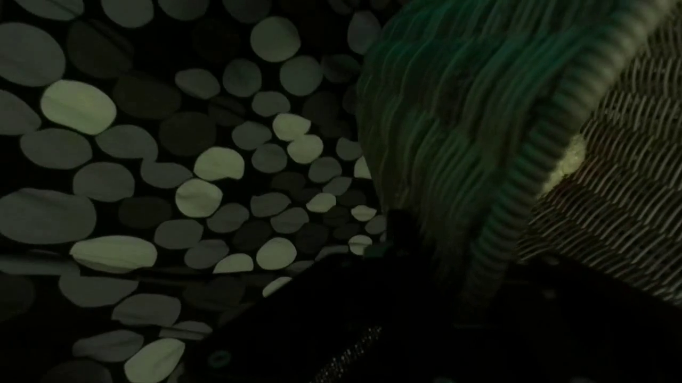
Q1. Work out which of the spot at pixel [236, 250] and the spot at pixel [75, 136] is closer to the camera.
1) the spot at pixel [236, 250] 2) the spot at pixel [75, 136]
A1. 2) the spot at pixel [75, 136]

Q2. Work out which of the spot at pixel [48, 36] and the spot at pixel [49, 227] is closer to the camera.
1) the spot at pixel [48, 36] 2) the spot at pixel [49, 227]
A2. 1) the spot at pixel [48, 36]

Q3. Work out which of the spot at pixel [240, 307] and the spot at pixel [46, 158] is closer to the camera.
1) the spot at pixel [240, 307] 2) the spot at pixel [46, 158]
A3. 2) the spot at pixel [46, 158]

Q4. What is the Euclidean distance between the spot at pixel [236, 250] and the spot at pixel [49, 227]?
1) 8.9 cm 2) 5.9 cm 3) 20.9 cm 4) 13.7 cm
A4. 3) 20.9 cm

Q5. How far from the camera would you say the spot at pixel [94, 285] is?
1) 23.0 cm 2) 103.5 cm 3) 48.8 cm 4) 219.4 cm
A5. 3) 48.8 cm

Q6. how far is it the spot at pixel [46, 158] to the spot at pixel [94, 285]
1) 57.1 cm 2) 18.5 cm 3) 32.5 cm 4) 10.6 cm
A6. 2) 18.5 cm

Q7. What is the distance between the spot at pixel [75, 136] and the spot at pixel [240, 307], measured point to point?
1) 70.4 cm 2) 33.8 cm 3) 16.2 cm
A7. 2) 33.8 cm

